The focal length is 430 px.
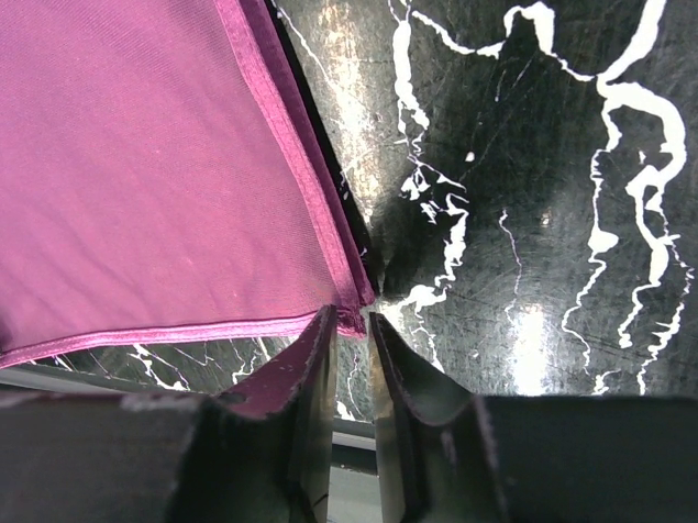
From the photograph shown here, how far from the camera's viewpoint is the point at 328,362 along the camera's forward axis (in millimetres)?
106

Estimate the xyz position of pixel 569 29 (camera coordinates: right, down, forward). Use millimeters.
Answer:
(49, -51, 93)

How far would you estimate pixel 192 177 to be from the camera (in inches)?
5.78

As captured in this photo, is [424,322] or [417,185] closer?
[417,185]

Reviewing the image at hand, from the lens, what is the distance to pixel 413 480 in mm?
56

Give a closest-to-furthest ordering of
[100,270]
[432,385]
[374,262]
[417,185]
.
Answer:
[432,385]
[417,185]
[374,262]
[100,270]

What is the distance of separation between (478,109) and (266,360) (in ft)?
0.471

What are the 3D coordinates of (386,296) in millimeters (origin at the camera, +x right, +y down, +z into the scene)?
(13, 12, 154)

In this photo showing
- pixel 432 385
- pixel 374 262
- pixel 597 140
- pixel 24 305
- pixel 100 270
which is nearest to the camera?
pixel 432 385

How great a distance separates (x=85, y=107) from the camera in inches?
5.71

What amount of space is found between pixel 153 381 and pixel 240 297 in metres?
0.116

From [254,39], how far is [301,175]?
0.038 m

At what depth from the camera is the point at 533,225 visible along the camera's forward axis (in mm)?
121

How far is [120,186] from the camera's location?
0.524 ft

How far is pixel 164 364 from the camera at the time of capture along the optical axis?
23.2 cm

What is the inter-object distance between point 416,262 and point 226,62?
0.269 ft

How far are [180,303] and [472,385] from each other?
126mm

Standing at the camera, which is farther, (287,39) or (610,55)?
(287,39)

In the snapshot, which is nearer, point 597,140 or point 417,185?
point 597,140

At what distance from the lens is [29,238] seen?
195 mm

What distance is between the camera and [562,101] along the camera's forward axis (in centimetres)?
10.2

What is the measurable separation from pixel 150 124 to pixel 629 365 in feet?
0.572

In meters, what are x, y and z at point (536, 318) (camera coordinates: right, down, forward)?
(0.061, 0.018, 0.139)
